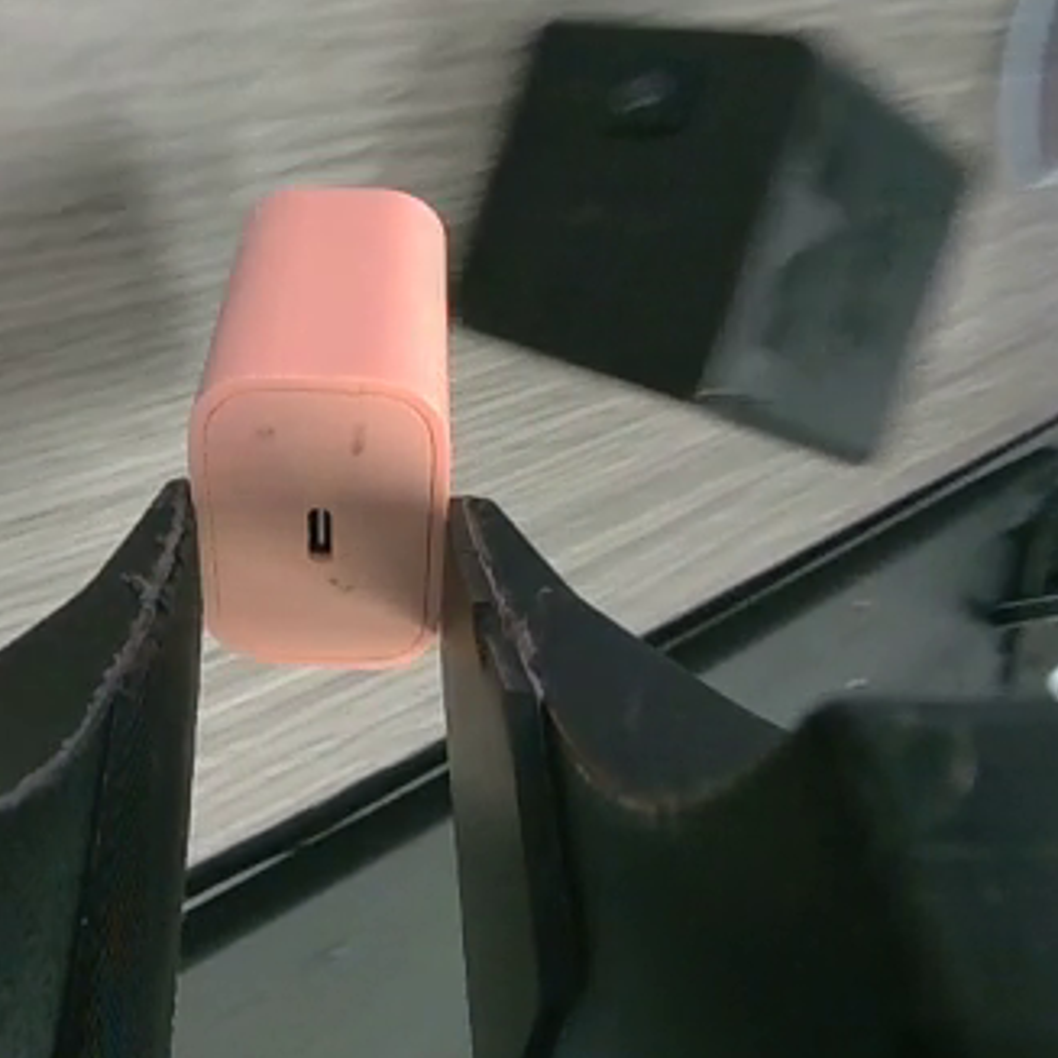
1. If a gradient fades the image to black at its top edge, which of the black cube adapter or the pink charger plug would be dimmed more?
The black cube adapter
2. Which sits closer to the frame's right border: the black cube adapter or the pink charger plug?
The black cube adapter
3. If the black cube adapter and the pink charger plug were lined up directly in front of the lens without changing how far each is from it, which would be at least partly hidden, the black cube adapter or the pink charger plug?
The black cube adapter
4. If the arm was aimed at the black cube adapter but stopped at the pink charger plug, on which side of its target did it miss, left or right?
Left
5. Suppose the pink charger plug and the black cube adapter were shifted, keeping their distances from the camera, so it looked straight through both. Which would be at the back, the black cube adapter or the pink charger plug?
The black cube adapter
